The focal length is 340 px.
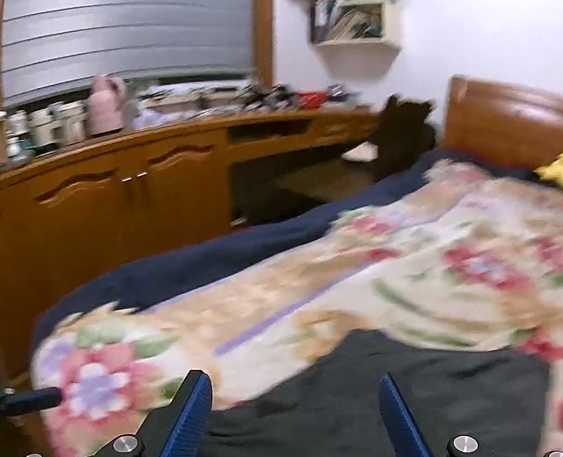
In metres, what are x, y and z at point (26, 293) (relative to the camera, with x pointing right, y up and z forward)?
(-0.813, -0.168, 0.900)

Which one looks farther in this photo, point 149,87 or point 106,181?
point 149,87

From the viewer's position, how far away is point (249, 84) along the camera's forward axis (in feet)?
6.256

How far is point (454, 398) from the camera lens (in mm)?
263

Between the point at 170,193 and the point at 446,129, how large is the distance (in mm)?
1394

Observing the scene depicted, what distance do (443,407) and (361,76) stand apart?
214.1 centimetres

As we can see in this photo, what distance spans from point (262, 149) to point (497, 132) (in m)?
1.159

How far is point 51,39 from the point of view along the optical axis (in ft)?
3.751

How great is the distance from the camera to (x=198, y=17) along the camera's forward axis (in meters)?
1.620

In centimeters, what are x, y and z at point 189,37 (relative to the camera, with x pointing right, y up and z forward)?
(-47.8, 101.9, 162.4)

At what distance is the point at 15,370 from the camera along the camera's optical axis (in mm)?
891

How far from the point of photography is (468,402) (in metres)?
0.256

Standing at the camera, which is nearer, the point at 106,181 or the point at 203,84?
the point at 106,181

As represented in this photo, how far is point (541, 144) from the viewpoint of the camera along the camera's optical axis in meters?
1.354

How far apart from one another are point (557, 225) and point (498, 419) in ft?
3.153

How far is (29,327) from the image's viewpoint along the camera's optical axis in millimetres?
922

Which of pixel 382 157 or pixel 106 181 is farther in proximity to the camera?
pixel 382 157

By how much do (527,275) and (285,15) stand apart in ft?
6.646

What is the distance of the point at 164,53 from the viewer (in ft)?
5.106

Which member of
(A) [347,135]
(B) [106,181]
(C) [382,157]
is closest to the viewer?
(B) [106,181]

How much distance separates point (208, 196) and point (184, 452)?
4.305 feet

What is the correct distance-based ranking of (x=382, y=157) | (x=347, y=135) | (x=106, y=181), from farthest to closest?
(x=347, y=135), (x=382, y=157), (x=106, y=181)

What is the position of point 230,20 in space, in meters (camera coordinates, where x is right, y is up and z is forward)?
(-0.292, 1.191, 1.749)
